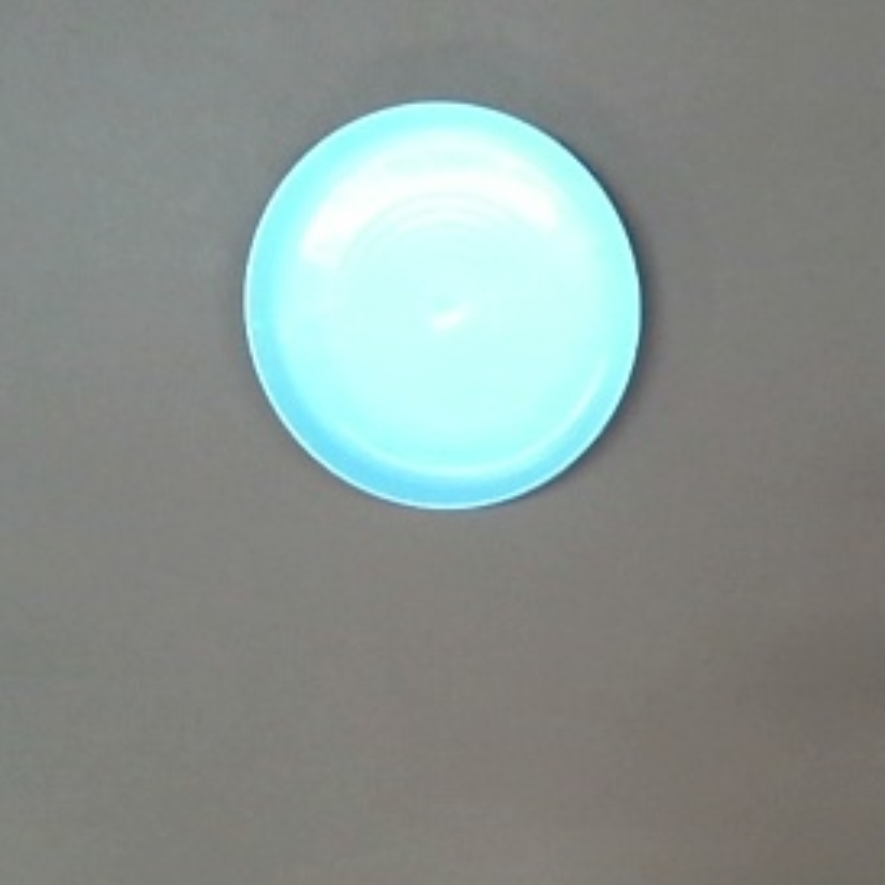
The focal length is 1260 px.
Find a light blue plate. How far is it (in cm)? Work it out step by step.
Position in the image: (439, 293)
Edges: (263, 216), (620, 394)
Apparent size = sqrt((620 - 263)^2 + (394 - 216)^2) = 399 px
Actual size ≈ 18.4 cm
Depth = focal length * actual size / apparent size = 1260 * 18.4 / 399 = 58.1 cm
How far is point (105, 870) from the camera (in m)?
0.67
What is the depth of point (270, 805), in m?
0.66
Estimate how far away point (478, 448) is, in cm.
60.8
